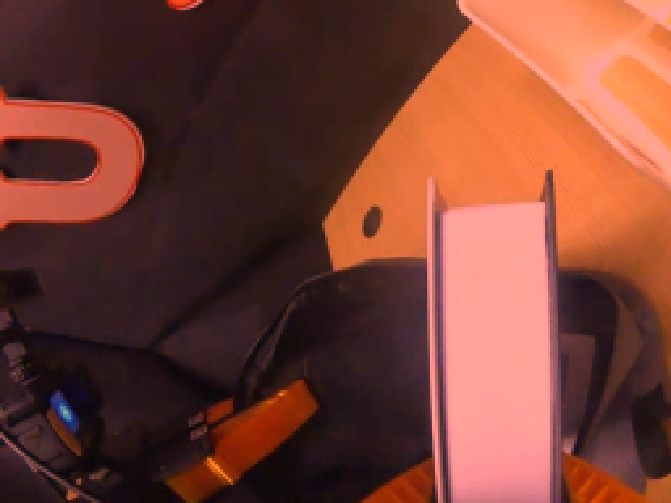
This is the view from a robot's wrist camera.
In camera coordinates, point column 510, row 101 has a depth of 47 centimetres.
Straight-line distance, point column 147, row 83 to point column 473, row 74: 44 centimetres.
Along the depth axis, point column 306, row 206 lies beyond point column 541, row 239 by 73 centimetres.
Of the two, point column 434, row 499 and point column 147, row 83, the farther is point column 147, row 83.
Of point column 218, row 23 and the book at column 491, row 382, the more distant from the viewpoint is point column 218, row 23.
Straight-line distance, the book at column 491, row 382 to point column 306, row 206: 75 centimetres.
